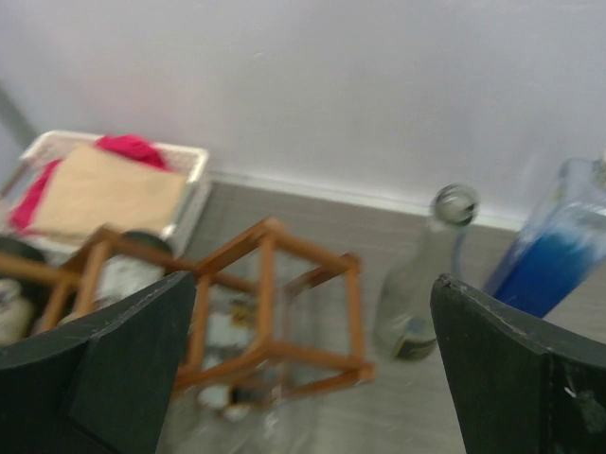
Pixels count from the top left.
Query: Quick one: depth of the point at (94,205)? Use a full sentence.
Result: Along the camera's viewing axis, the point at (94,205) is 58.0 cm out.
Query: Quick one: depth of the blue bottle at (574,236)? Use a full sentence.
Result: Along the camera's viewing axis, the blue bottle at (574,236) is 33.2 cm out.
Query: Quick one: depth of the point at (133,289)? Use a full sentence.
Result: Along the camera's viewing axis, the point at (133,289) is 40.1 cm out.
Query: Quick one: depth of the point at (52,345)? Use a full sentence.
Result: Along the camera's viewing axis, the point at (52,345) is 8.1 cm out.
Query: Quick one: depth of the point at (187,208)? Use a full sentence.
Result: Along the camera's viewing axis, the point at (187,208) is 60.7 cm out.
